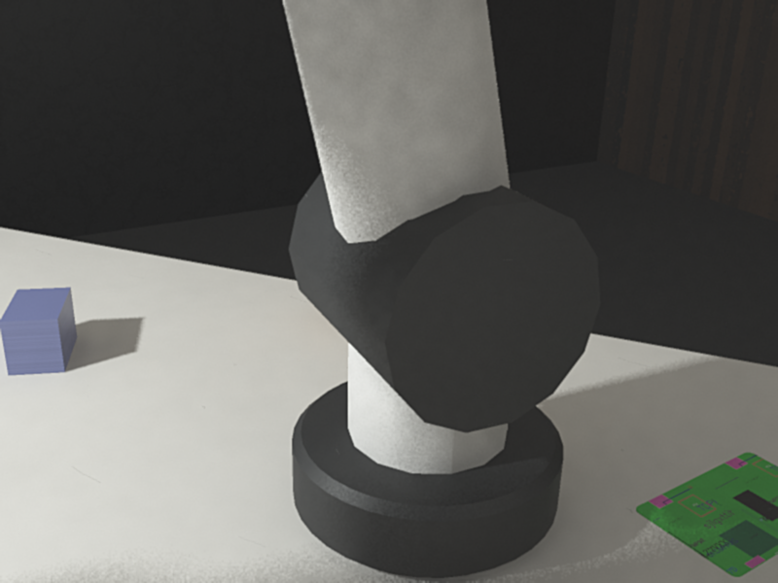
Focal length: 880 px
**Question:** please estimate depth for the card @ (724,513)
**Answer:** 15.5 inches.

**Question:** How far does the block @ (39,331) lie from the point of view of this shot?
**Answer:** The depth is 19.2 inches.

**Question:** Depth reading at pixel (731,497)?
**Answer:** Depth: 15.9 inches.

